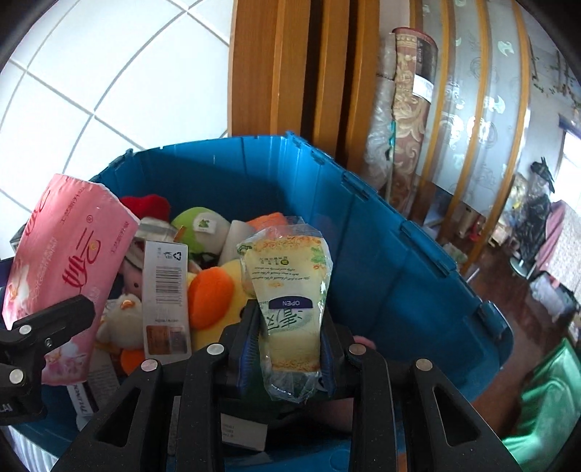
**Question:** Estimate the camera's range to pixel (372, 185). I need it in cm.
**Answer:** 81.1 cm

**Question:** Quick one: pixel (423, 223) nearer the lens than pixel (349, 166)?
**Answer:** No

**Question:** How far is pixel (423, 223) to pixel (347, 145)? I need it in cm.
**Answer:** 76.6 cm

